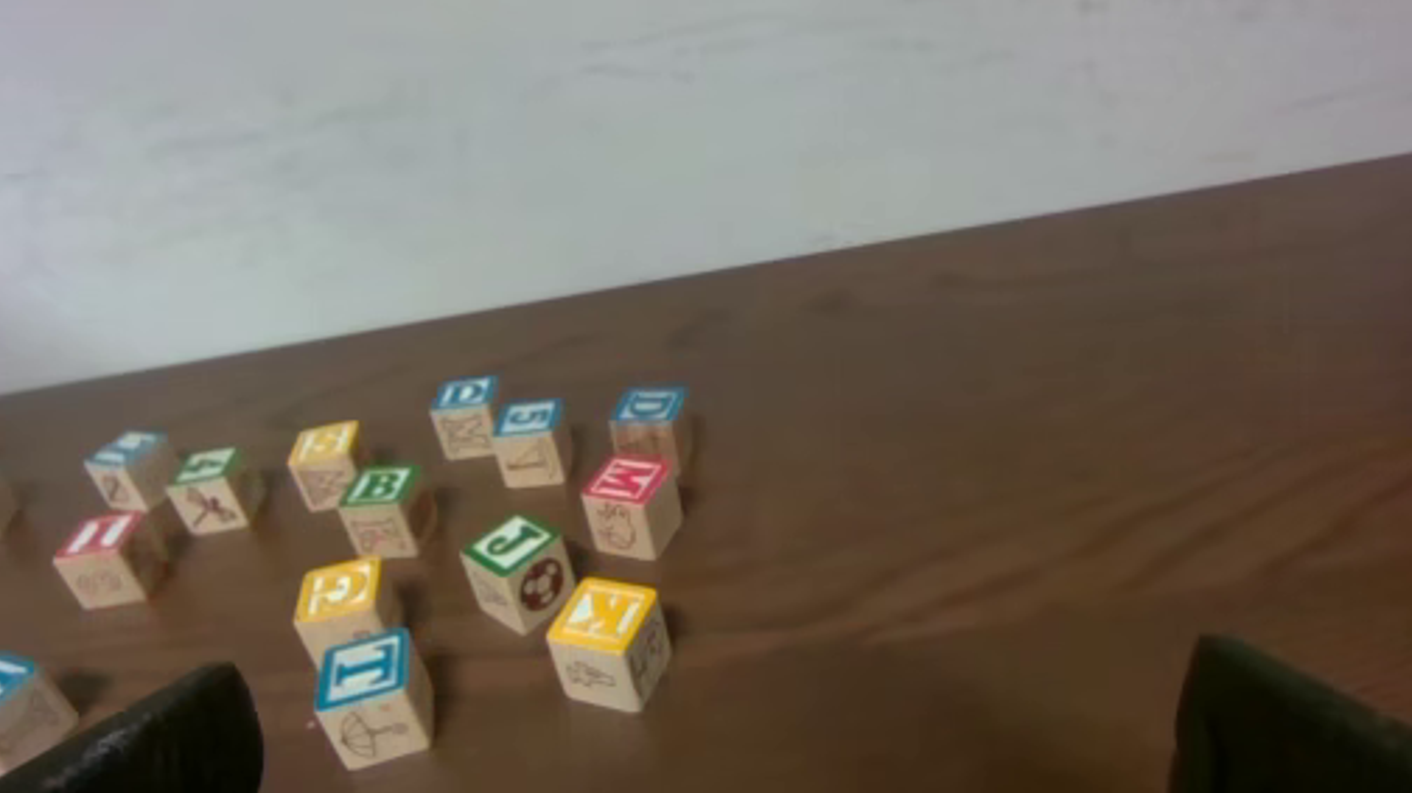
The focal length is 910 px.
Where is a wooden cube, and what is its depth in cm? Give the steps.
Pixel: (374, 701)
Opposite edges: (356, 643), (391, 758)
Apparent size = √((391 − 356)² + (758 − 643)²) = 120 px
True size ≈ 4.0 cm
Depth = focal length × true size / apparent size = 910 × 4.0 / 120 = 30.3 cm
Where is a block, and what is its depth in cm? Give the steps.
Pixel: (609, 631)
Opposite edges: (551, 630), (669, 656)
Apparent size = √((669 − 551)² + (656 − 630)²) = 121 px
True size ≈ 4.3 cm
Depth = focal length × true size / apparent size = 910 × 4.3 / 121 = 32.3 cm
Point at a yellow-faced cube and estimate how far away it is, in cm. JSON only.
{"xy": [348, 606], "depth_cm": 33.2}
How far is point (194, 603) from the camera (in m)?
0.398
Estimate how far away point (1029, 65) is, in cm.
56.6
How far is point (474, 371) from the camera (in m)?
0.550
